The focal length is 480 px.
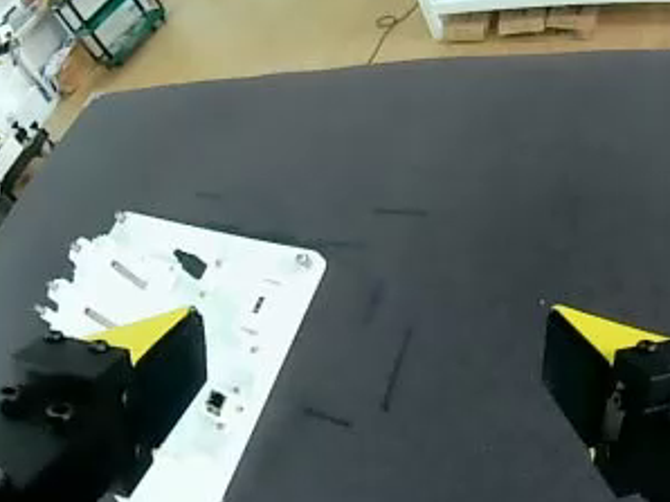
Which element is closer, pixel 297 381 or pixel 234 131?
pixel 297 381

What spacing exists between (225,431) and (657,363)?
30.8 centimetres

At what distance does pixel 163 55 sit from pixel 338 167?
8.996ft

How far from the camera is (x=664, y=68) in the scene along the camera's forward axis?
30.1cm

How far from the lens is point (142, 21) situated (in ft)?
9.65

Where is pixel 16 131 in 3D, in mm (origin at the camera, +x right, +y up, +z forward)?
(-2380, 719, 2874)

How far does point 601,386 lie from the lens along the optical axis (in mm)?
81

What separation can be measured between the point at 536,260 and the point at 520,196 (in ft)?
0.17

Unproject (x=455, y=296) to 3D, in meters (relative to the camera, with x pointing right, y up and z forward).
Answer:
(0.077, -0.031, 0.306)

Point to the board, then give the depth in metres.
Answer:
(241, 325), 0.339 metres

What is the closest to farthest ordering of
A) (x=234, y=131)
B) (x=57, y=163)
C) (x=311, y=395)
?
(x=311, y=395)
(x=234, y=131)
(x=57, y=163)

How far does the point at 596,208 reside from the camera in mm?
284

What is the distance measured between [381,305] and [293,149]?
20.5 cm

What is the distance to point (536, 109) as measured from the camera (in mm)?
347

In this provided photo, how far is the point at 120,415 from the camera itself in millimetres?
74

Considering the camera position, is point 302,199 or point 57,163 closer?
point 302,199

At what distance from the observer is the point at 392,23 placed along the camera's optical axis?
5.658ft

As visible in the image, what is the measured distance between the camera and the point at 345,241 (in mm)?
373
